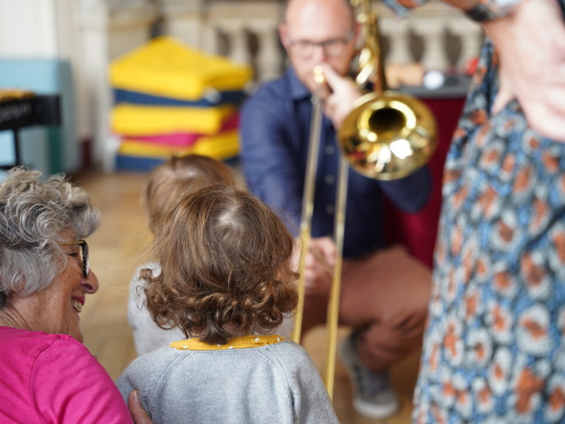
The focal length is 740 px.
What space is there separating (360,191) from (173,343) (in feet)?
3.89

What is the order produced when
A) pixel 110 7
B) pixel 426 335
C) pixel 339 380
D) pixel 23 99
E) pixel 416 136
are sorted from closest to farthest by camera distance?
pixel 426 335 → pixel 416 136 → pixel 339 380 → pixel 23 99 → pixel 110 7

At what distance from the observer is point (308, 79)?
2162mm

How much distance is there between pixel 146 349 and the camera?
158 cm

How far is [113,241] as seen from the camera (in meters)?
3.54

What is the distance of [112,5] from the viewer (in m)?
5.07

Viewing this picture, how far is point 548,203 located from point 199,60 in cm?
444

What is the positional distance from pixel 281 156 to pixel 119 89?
3.01 metres

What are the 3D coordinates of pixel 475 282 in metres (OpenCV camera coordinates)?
(0.23, 0.09, 0.90)

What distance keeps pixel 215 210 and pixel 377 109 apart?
0.81m

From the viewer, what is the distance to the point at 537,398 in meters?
0.87

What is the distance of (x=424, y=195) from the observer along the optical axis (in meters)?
2.10

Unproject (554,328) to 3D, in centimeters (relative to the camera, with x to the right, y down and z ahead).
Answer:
(31, 13, 85)

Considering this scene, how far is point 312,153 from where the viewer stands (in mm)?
2124

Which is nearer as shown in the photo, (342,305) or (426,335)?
(426,335)

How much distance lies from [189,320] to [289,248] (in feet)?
0.66

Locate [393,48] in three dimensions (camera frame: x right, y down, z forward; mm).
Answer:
(864, -1271, 5792)

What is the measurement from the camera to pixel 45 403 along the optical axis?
0.94 metres

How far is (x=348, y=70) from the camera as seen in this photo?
2.21 meters

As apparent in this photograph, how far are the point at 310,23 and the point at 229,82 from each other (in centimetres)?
288

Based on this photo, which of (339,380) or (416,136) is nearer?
(416,136)

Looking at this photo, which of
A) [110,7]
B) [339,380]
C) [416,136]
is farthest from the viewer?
[110,7]

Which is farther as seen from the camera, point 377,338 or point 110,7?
point 110,7
